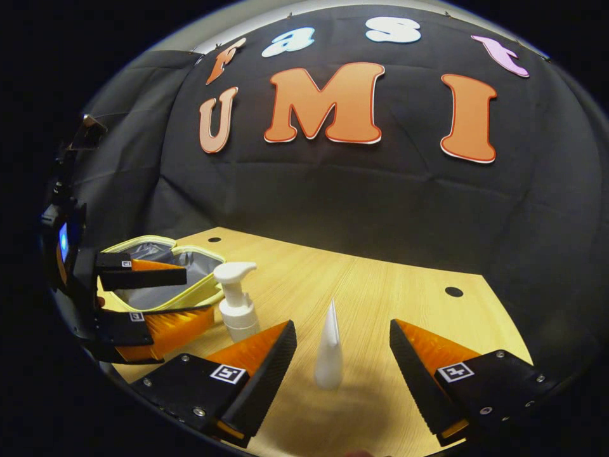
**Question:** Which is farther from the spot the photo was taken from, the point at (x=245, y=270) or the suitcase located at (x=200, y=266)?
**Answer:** suitcase located at (x=200, y=266)

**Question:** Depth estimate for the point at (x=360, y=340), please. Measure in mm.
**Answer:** 288

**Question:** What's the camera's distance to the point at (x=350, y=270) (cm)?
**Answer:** 54.0

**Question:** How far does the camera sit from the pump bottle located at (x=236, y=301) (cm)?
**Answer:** 20.5

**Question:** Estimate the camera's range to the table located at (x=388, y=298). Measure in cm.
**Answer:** 40.2

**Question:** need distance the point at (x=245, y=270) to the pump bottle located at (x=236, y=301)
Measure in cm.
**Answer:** 4.3

